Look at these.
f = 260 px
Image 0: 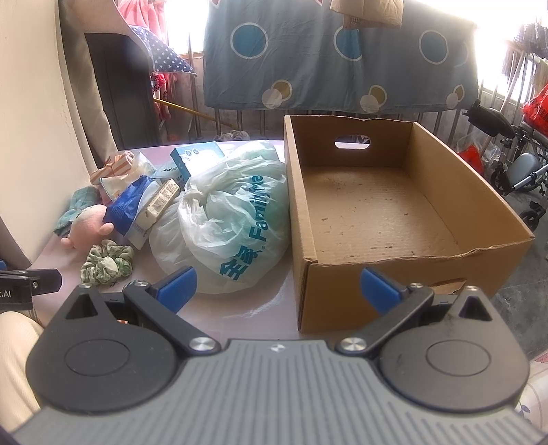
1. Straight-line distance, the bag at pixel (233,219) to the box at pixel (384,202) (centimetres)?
~29.0 centimetres
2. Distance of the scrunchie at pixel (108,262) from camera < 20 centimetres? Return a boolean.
false
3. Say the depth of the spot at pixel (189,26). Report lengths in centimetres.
~116.4 centimetres
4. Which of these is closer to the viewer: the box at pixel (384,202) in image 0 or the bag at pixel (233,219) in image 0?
the bag
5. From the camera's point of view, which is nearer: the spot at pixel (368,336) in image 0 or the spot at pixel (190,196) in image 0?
the spot at pixel (368,336) in image 0
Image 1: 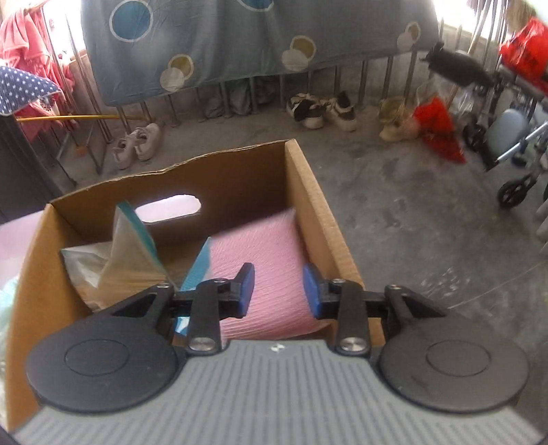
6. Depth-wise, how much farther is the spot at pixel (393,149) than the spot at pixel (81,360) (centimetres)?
~98.1 centimetres
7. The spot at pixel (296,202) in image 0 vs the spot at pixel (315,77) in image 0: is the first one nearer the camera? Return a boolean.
true
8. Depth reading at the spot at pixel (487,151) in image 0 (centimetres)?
~119.2 centimetres
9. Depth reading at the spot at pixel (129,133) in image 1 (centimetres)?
~120.1 centimetres
